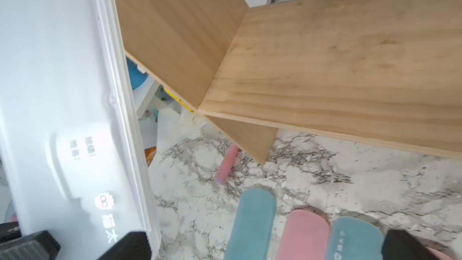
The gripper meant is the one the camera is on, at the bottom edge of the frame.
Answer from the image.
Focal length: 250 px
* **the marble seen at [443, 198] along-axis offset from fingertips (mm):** 204
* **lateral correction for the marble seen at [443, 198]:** right
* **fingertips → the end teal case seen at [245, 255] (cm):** 41
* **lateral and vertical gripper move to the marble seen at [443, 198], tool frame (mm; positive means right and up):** [254, -183]
